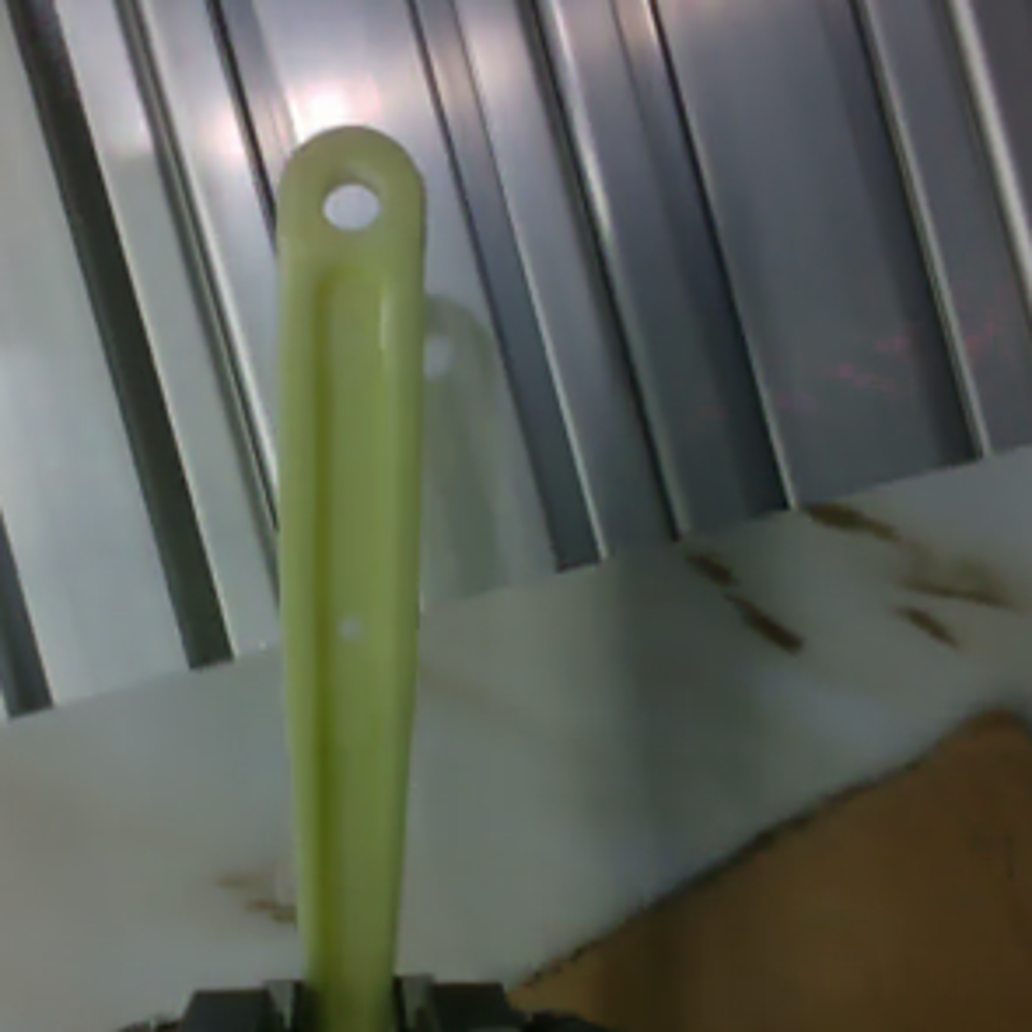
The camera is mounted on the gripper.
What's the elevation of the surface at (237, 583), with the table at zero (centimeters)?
It's 0.0 cm up.

